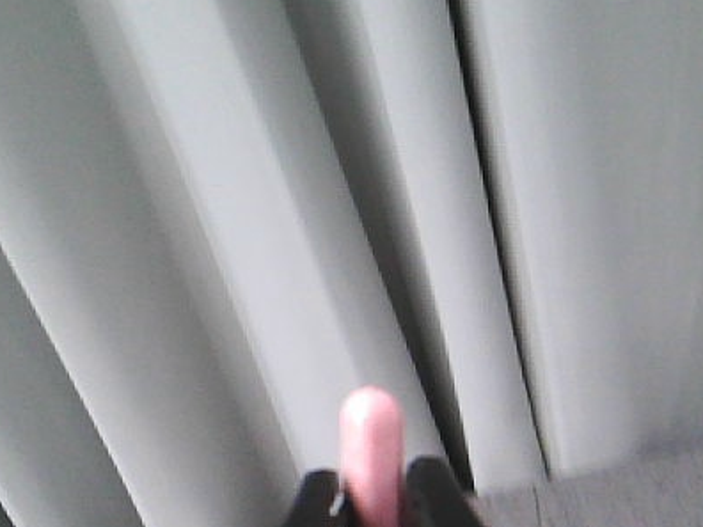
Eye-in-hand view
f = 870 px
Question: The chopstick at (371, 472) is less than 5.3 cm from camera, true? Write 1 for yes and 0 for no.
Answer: 0

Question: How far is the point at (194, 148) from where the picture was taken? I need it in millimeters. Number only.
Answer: 436

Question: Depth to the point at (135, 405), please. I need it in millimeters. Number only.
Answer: 492

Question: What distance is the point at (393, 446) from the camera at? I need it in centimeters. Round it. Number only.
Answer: 11

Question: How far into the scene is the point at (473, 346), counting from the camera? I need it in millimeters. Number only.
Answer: 453

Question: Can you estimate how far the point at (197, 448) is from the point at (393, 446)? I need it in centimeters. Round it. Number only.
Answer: 43

